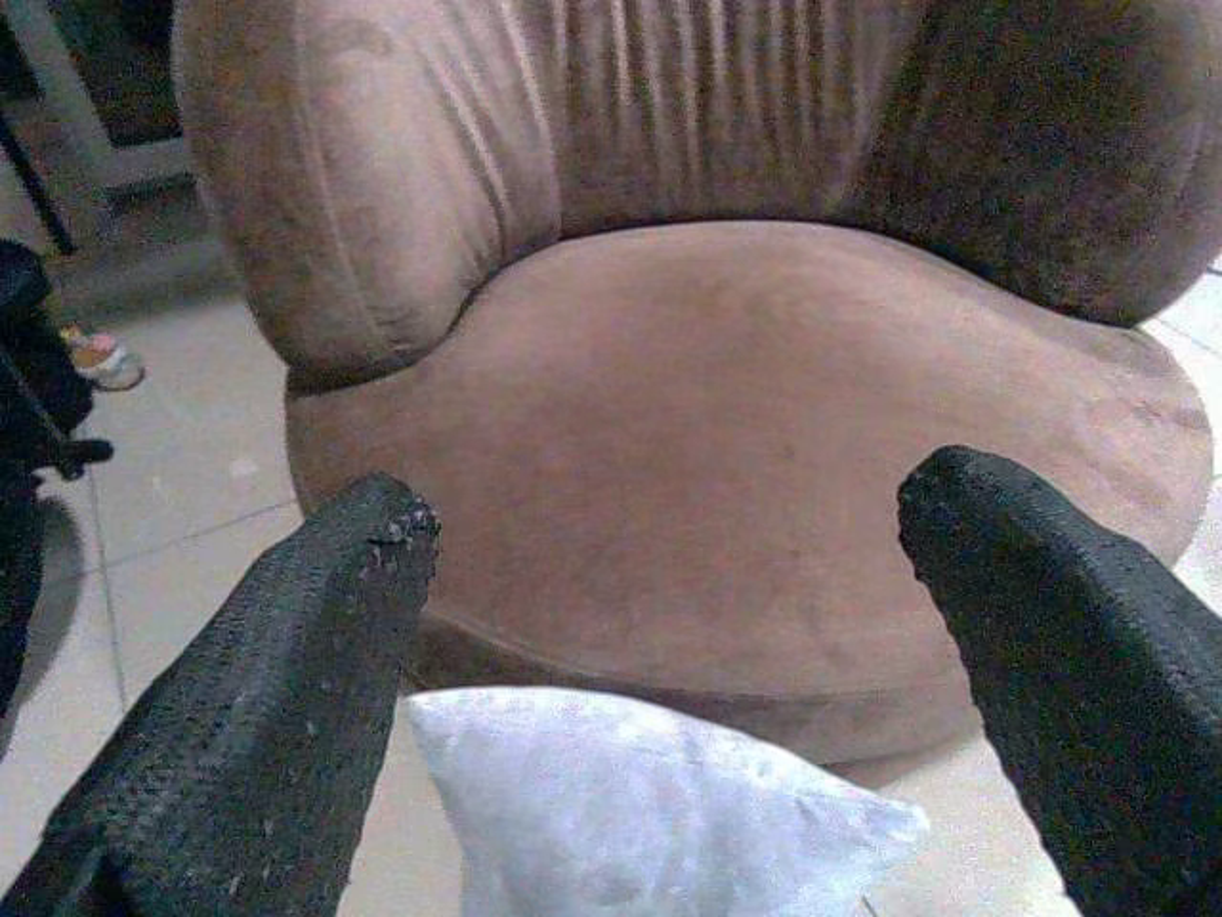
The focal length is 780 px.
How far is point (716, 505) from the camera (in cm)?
52.1
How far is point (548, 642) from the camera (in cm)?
49.0
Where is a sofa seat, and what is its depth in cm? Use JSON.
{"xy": [762, 419], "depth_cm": 57.0}
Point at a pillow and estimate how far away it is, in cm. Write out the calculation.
Position in the image: (650, 824)
Endpoints: (443, 802), (900, 802)
Apparent size = 900 - 443 = 457 px
Physical size ≈ 25.9 cm
Distance from the camera = focal length * physical size / apparent size = 780 * 25.9 / 457 = 44.2 cm
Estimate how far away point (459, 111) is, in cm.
63.0
